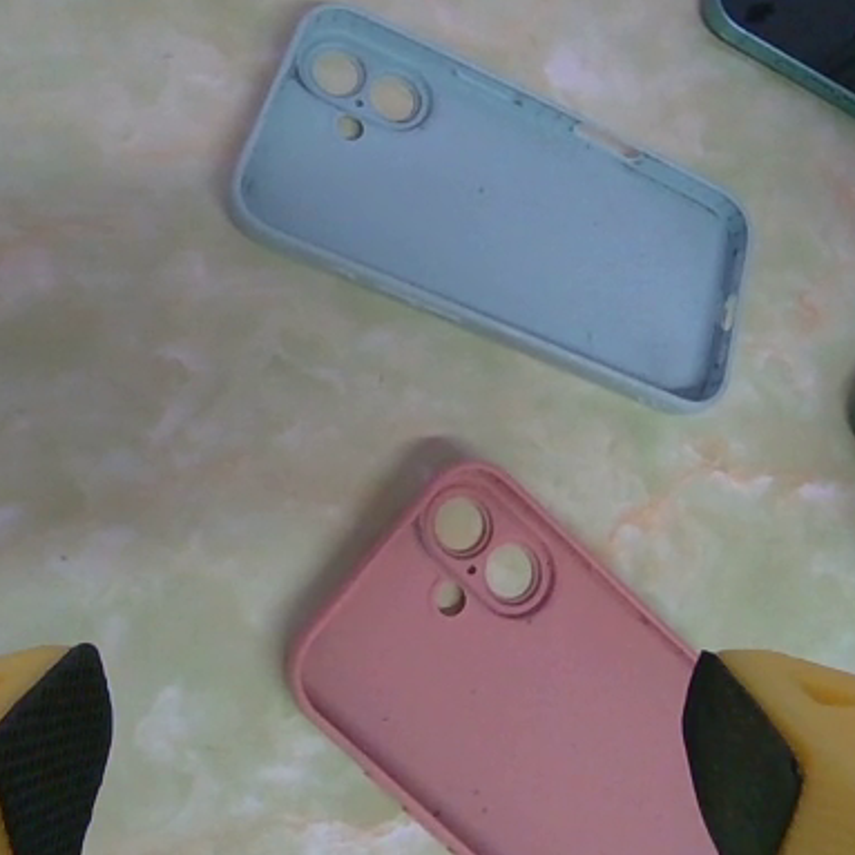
Query: Range to the pink phone case at pixel (523, 702)?
Result: approx. 21.6 cm
Query: For alignment with the light blue phone case at pixel (501, 208), is a left correction of the hand required?
Result: no
Query: How far forward along the gripper's axis does the light blue phone case at pixel (501, 208) sit relative to the gripper's fingertips?
Result: approx. 17.4 cm
